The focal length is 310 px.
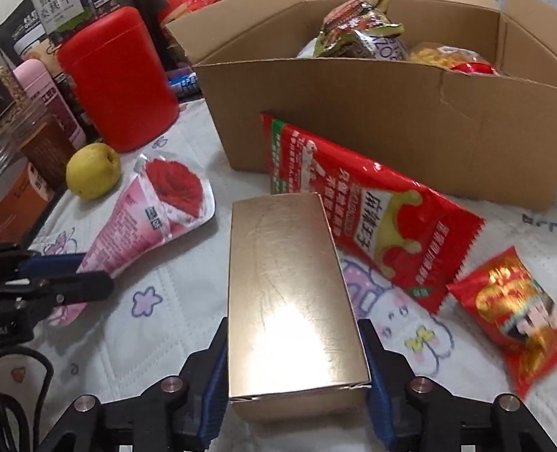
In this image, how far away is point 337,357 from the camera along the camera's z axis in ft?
0.290

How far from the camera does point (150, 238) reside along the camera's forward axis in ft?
0.587

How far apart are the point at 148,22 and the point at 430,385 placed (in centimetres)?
45.9

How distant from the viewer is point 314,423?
0.353ft

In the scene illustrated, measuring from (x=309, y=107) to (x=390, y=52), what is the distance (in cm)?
10.8

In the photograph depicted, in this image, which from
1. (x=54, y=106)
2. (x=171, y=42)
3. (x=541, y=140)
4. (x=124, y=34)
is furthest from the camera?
(x=171, y=42)

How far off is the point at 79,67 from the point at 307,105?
23.8 centimetres

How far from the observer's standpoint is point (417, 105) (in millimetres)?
129

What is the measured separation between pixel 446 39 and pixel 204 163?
29.8 cm

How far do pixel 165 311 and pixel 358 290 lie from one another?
10.8 centimetres

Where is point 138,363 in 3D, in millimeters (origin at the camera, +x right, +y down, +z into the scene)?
(-79, 75, 145)

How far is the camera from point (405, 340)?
0.124 metres

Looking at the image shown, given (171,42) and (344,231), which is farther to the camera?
(171,42)

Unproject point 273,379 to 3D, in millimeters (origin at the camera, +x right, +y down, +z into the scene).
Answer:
(-2, 47, 86)

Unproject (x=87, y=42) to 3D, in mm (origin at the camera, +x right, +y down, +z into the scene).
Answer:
(-181, -174, 209)

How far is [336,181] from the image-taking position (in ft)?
0.475

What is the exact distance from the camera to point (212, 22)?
0.185 m

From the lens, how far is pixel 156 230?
179mm

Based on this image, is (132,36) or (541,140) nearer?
(541,140)

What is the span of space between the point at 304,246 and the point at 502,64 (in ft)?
1.028

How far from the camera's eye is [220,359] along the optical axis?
0.091 m

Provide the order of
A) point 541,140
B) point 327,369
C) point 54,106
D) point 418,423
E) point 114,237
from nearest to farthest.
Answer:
point 418,423
point 327,369
point 541,140
point 114,237
point 54,106

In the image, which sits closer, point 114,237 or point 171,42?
point 114,237
